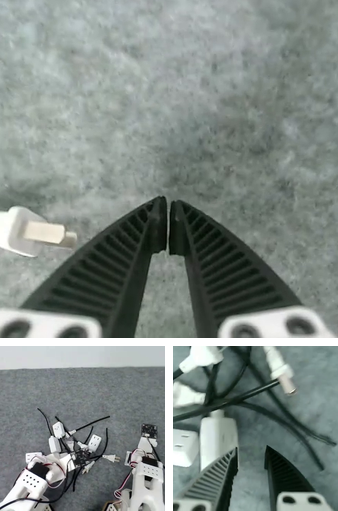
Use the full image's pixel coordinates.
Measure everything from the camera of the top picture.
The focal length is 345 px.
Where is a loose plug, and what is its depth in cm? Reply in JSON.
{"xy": [15, 231], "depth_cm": 11.9}
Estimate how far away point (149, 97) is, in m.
0.14
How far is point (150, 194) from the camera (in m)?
0.14
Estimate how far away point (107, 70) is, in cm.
13.5
